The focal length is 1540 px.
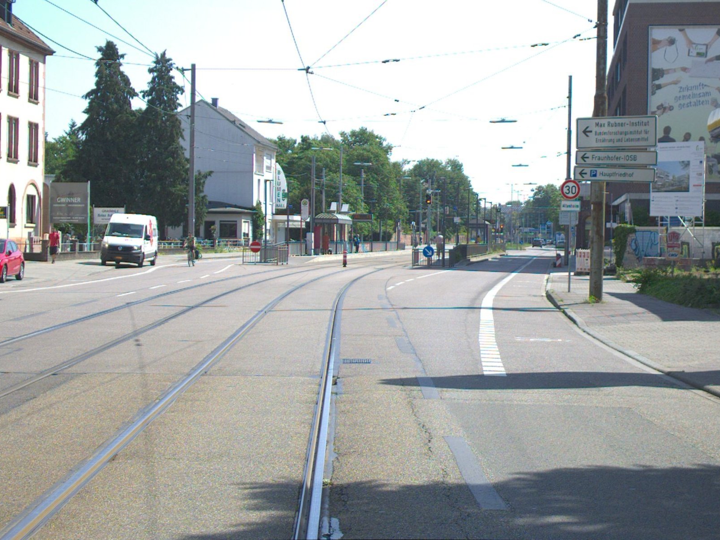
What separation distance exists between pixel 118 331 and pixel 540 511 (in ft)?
51.6

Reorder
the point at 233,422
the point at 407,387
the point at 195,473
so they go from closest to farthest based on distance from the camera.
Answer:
the point at 195,473, the point at 233,422, the point at 407,387

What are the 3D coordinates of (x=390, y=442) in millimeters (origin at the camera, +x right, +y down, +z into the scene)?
(226, 1249, 11245)

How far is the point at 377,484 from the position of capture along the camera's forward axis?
9.37m

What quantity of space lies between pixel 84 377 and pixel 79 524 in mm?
8060

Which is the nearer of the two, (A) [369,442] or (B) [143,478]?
(B) [143,478]

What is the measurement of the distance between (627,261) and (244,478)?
5875 centimetres

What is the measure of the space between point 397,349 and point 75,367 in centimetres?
498

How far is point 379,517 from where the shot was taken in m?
8.30

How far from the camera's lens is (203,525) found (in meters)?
7.99

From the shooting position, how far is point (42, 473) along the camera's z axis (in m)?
9.53

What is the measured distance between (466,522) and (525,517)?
457 mm

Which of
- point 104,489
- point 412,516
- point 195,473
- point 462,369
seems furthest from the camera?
point 462,369

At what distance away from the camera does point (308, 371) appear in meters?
17.2

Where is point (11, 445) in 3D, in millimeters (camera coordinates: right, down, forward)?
(-2427, 1215, 10794)

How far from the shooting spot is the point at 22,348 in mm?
19857

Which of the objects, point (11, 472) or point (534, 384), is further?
point (534, 384)

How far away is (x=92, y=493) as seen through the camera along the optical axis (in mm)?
8913

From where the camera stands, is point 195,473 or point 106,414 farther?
point 106,414

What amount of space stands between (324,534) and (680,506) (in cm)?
216

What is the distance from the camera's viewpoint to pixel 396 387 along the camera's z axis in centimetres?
1539

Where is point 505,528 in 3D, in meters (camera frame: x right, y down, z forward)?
(0.75, 1.33, 7.98)

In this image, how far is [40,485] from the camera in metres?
9.31
